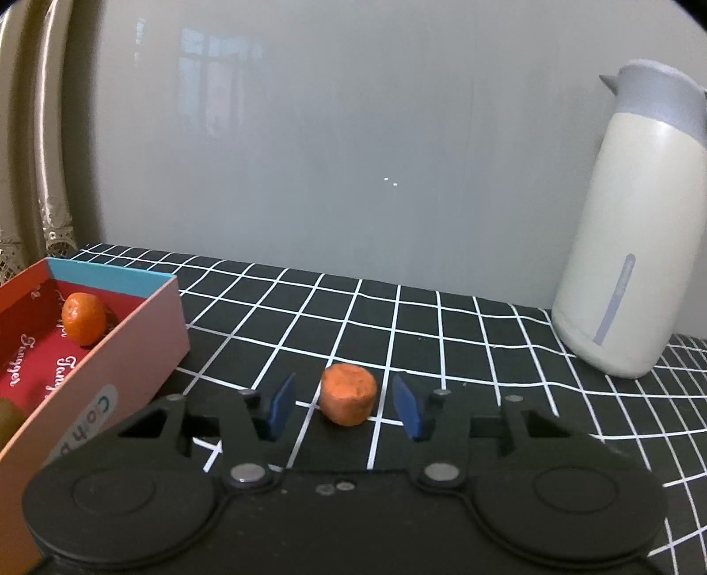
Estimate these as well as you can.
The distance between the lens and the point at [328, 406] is 0.17 m.
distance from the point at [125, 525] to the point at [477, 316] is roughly 0.30 m
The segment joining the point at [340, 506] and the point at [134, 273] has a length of 0.21 m.
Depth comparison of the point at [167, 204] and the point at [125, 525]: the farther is the point at [167, 204].
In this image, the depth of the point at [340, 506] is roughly 0.05 m.
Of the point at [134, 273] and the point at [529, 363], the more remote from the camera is the point at [529, 363].
